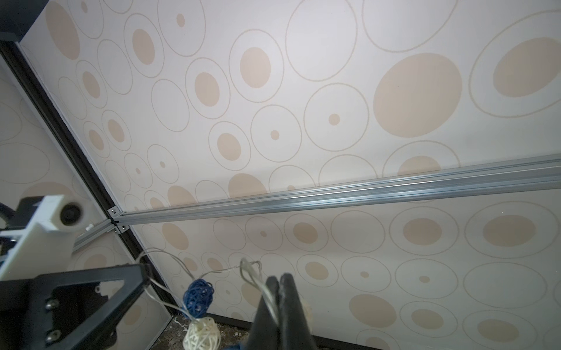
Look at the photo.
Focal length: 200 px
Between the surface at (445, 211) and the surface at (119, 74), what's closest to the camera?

the surface at (445, 211)

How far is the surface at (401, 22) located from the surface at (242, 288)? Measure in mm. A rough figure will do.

705mm

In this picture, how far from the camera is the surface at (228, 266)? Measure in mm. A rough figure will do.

611mm

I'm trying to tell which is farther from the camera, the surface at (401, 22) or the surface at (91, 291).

the surface at (401, 22)

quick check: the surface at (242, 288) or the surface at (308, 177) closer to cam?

the surface at (308, 177)

